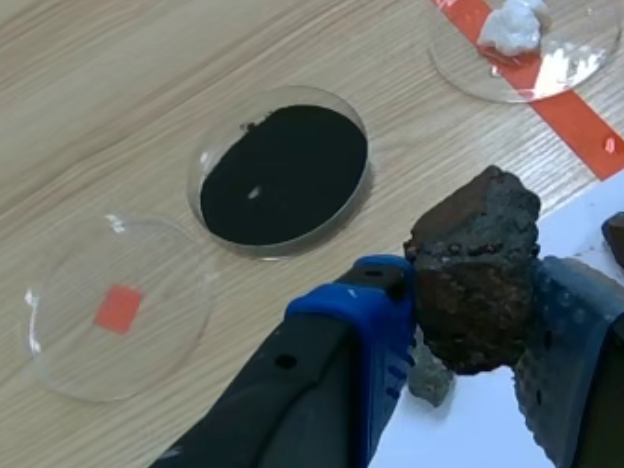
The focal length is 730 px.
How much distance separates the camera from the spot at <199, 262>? 33.2 centimeters.
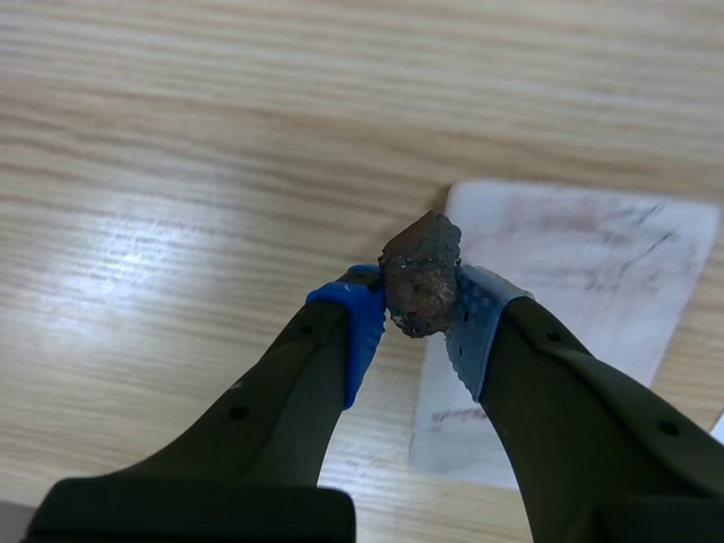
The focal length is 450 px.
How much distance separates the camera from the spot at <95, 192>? 13.1 centimeters.
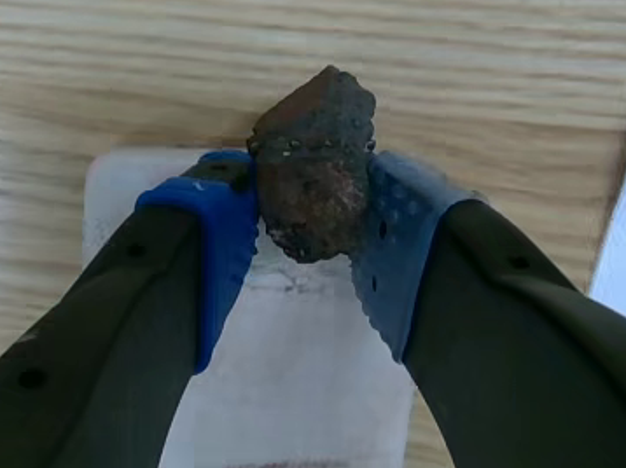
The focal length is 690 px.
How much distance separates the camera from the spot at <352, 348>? 13.0 centimeters.
